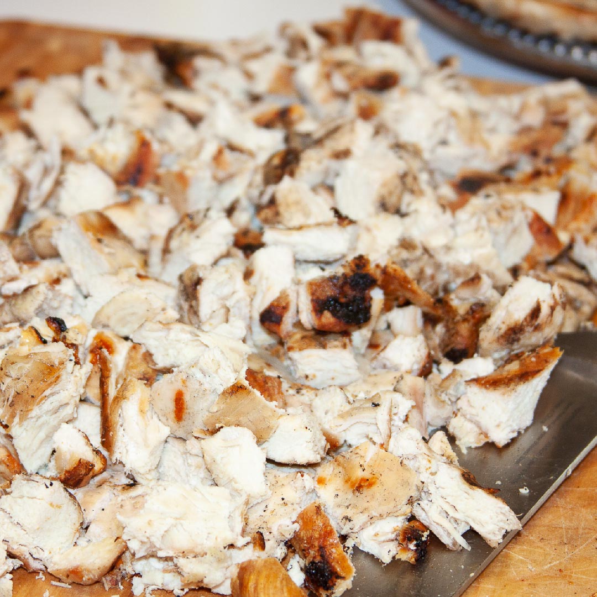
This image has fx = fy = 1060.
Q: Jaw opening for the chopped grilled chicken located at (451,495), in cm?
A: 1.6
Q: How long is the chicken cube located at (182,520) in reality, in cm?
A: 2.8
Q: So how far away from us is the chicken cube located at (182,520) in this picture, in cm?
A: 25.0
